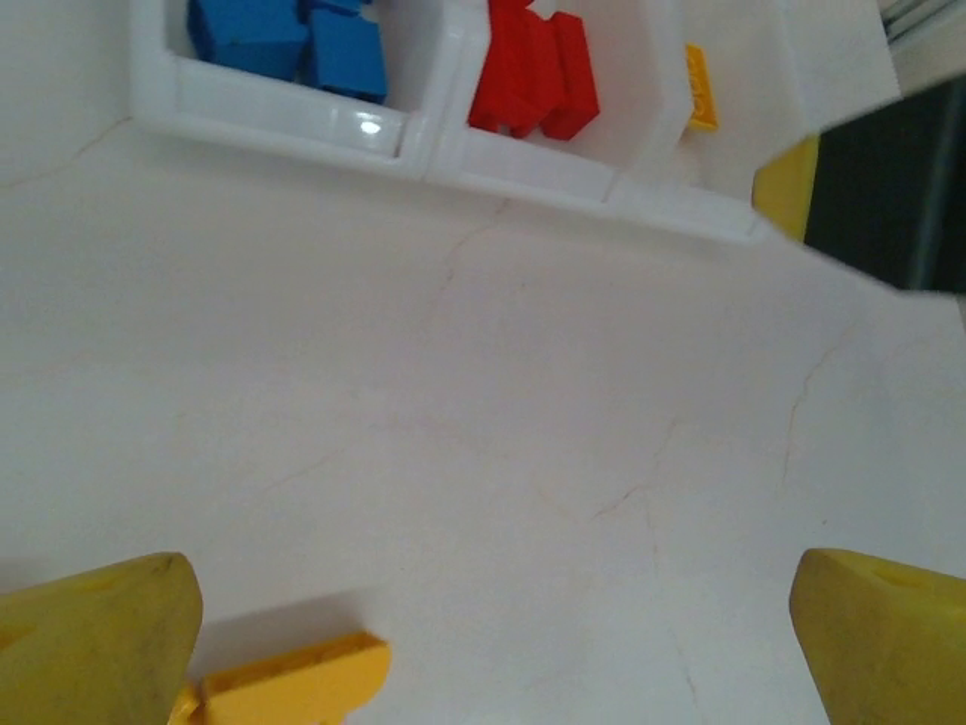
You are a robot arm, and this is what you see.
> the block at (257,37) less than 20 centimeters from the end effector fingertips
No.
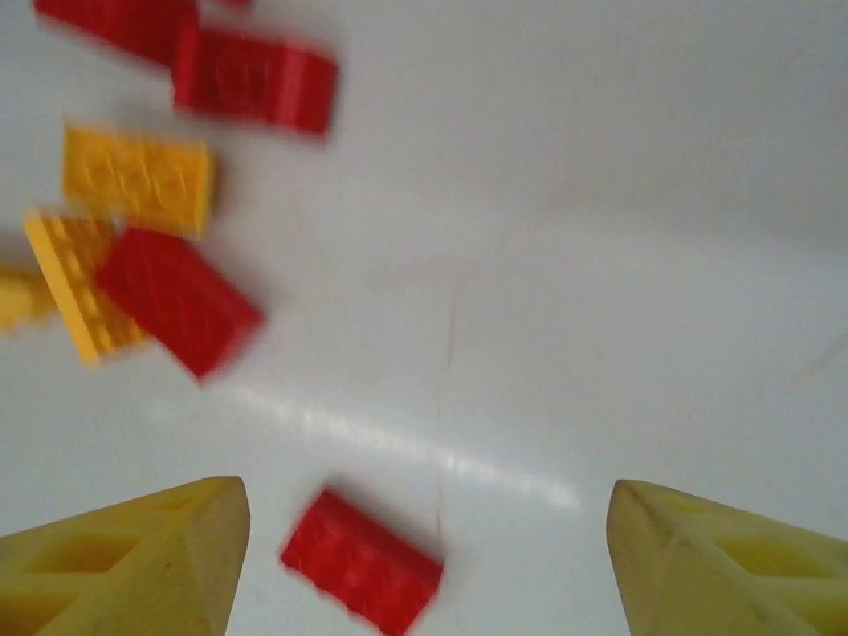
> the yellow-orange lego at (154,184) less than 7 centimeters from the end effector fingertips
No.
